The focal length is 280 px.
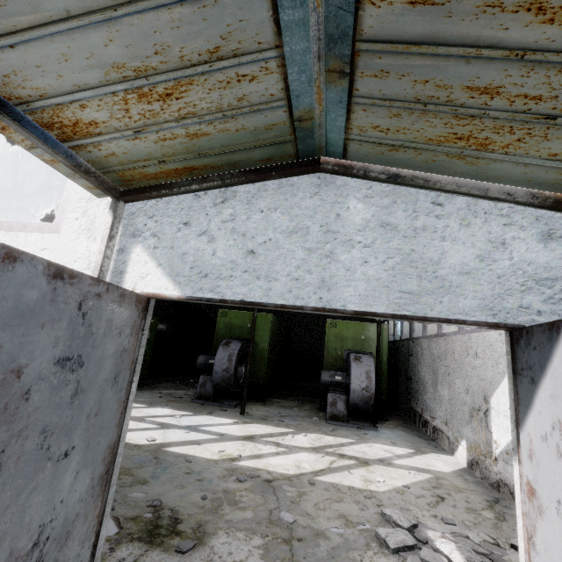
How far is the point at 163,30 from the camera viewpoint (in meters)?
1.10

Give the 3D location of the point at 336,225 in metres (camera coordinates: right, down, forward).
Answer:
(0.37, -0.37, 1.87)

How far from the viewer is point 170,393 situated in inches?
362

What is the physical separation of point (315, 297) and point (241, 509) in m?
3.12

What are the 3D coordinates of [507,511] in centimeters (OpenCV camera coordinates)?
(322, 328, 400)

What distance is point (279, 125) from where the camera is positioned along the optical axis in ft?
5.22

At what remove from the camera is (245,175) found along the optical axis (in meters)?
1.92

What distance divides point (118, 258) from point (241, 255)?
0.95 meters

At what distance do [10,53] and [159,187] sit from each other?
0.93 m

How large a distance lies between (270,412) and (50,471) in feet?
25.1

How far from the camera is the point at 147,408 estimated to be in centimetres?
715

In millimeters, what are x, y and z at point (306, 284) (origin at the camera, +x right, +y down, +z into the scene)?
(166, 25, 1805)

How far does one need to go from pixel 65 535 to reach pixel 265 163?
233 cm

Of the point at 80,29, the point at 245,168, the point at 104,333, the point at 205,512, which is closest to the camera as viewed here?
the point at 80,29

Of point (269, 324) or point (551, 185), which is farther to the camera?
point (269, 324)

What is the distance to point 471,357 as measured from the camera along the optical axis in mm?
5695

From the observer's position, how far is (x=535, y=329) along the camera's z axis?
133cm

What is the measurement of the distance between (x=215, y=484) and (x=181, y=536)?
1.10m

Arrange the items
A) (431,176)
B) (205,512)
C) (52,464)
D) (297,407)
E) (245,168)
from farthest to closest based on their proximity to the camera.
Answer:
(297,407) > (205,512) > (245,168) > (431,176) > (52,464)

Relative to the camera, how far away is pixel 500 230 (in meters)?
1.70

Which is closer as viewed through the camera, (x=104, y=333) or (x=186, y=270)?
(x=104, y=333)

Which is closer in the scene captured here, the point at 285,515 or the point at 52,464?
the point at 52,464

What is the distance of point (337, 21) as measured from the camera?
1.08m
